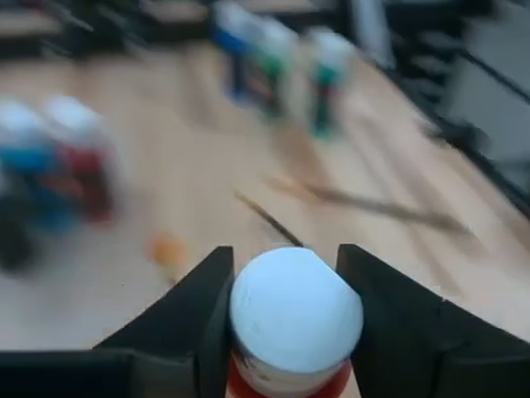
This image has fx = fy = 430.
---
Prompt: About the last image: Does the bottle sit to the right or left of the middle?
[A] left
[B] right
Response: [A]

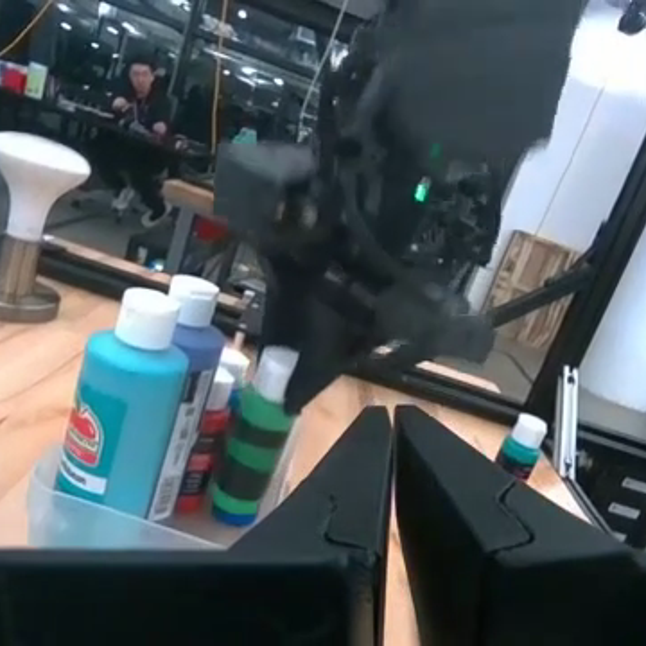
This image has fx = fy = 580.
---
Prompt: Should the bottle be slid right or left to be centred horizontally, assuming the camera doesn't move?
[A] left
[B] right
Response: [B]

